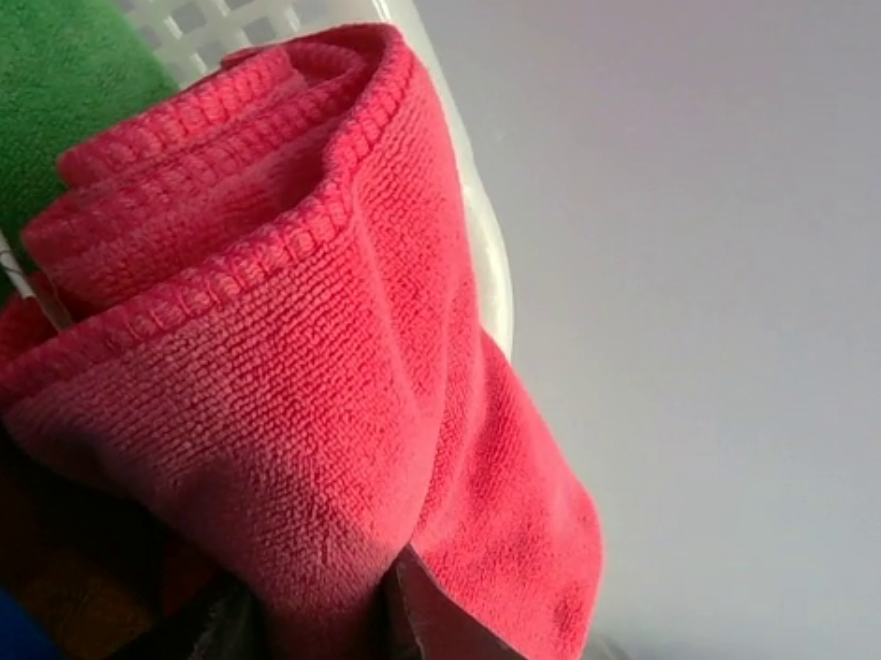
left or right of the gripper, the white lattice basket located at [277, 10]?
a. left
b. right
a
In gripper-forward terms, how far away is the white lattice basket located at [277, 10] from the tips?
a. 3.3 centimeters
b. 5.9 centimeters
c. 10.5 centimeters
d. 18.5 centimeters
c
Are my finger tips less than 3 centimeters off from the red towel located at [277, 369]?
a. No
b. Yes
a
